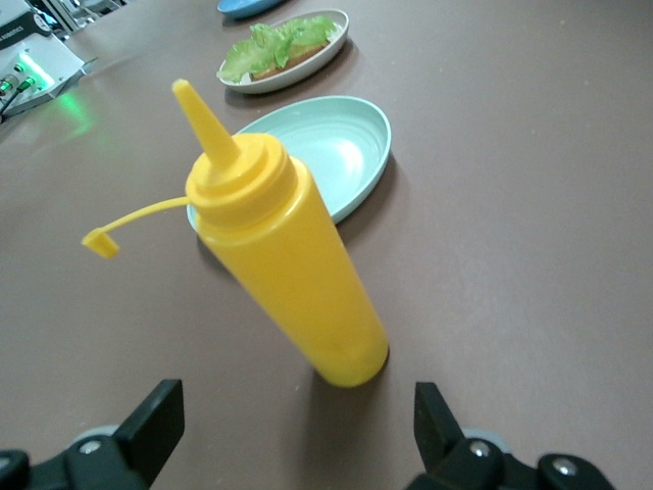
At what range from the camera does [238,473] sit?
22.0 cm

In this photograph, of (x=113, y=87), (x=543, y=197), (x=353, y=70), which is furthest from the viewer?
(x=113, y=87)

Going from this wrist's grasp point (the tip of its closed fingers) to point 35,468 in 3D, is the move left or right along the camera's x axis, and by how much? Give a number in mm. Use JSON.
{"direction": "left", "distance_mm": 67}

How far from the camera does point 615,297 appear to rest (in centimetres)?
20.9

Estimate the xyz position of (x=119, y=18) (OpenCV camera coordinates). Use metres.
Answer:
(-0.722, -0.786, 1.349)

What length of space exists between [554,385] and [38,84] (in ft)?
3.946

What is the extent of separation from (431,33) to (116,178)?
1.467 ft

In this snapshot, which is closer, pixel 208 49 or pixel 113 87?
pixel 208 49

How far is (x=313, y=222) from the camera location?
0.140m

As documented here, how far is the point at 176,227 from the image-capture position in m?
0.401

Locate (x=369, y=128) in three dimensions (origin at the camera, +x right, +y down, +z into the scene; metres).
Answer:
(0.038, -0.111, 0.370)

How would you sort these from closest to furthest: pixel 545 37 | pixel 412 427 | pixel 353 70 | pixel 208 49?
pixel 412 427 < pixel 545 37 < pixel 353 70 < pixel 208 49

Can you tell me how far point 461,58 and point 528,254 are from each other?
0.881ft

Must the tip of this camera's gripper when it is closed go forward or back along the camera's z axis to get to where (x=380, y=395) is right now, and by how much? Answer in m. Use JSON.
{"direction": "forward", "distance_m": 0.057}

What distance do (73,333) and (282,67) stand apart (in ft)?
1.279

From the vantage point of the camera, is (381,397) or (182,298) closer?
(381,397)

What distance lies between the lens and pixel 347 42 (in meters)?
0.549

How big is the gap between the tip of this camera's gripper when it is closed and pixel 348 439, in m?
0.068

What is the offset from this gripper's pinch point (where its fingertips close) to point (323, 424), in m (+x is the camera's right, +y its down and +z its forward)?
(0.008, 0.040, 0.057)

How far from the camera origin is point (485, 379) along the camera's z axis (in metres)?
0.206

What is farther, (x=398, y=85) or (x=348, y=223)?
(x=398, y=85)

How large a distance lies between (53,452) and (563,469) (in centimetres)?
32.0

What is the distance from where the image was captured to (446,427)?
0.378 feet

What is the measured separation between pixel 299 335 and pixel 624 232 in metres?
0.201

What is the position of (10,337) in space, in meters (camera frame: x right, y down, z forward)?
(-0.310, 0.088, 0.381)

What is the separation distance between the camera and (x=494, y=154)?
1.011 feet

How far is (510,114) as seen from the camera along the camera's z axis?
0.332 meters
